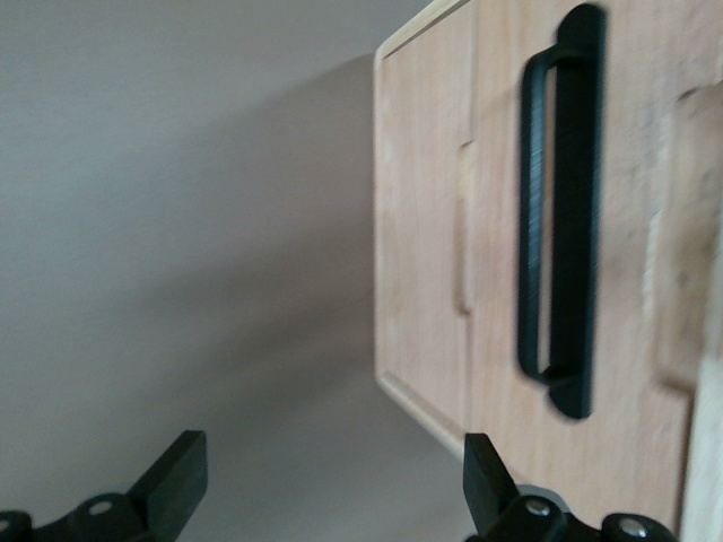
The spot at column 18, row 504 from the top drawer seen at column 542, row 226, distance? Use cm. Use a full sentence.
From the spot at column 18, row 504 to the top drawer seen at column 542, row 226 it is 46.5 centimeters.

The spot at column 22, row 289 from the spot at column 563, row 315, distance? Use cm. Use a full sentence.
From the spot at column 22, row 289 to the spot at column 563, row 315 it is 39.9 centimeters.

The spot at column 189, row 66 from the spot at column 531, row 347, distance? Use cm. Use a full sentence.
From the spot at column 189, row 66 to the spot at column 531, row 347 it is 35.7 centimeters.

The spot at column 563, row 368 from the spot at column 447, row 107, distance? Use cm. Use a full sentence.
From the spot at column 563, row 368 to the spot at column 447, row 107 it is 20.7 centimeters.

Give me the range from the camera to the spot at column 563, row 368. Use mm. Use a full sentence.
The spot at column 563, row 368 lies at roughly 228 millimeters from the camera.

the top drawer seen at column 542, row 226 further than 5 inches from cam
Yes.

